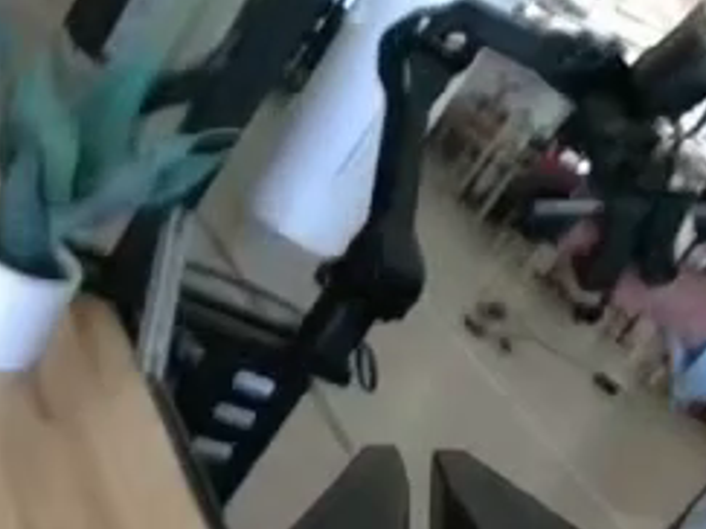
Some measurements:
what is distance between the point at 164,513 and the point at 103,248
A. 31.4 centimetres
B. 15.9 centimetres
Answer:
A
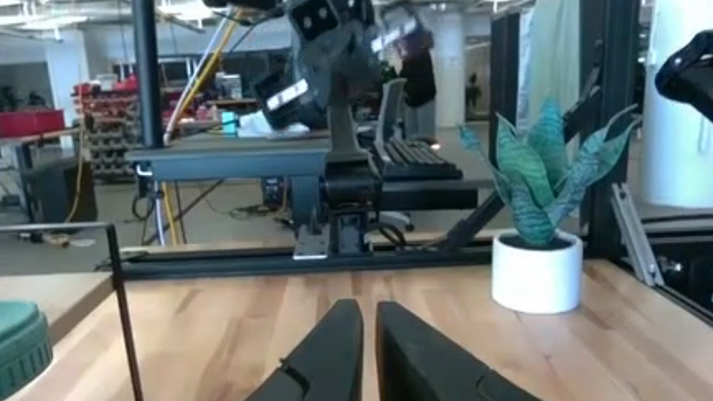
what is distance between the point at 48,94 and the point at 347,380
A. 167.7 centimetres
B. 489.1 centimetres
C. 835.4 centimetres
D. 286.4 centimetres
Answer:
B
